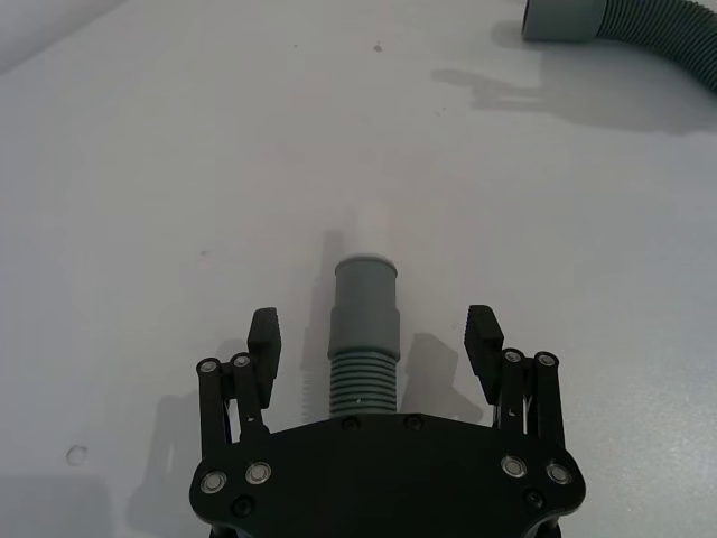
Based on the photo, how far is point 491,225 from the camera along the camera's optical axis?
21.8 cm

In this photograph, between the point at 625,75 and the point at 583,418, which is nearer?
the point at 583,418

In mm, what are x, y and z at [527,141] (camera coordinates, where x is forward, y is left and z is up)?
(246, -95, 72)

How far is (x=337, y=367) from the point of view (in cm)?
15.9

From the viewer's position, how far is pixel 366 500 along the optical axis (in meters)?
0.097

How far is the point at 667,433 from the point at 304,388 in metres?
0.146

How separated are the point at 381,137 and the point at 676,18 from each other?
0.196 m

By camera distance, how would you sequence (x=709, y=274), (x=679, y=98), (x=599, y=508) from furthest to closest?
1. (x=679, y=98)
2. (x=709, y=274)
3. (x=599, y=508)

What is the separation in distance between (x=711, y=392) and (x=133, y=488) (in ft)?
0.777

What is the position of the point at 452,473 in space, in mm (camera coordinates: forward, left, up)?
(104, -22, -48)

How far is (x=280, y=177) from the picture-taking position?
0.795 feet

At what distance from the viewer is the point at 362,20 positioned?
29.9 cm

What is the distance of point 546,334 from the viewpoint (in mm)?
189

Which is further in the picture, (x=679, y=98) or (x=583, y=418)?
(x=679, y=98)

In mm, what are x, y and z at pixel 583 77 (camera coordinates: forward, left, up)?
(276, -143, 122)

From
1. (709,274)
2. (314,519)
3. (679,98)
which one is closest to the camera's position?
(314,519)

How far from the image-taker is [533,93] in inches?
10.46

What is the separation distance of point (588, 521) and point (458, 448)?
3.29 inches

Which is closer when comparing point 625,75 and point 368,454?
point 368,454

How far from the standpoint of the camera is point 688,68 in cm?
28.0

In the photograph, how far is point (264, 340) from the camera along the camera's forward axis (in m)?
0.154

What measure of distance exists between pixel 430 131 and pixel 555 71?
0.331 feet
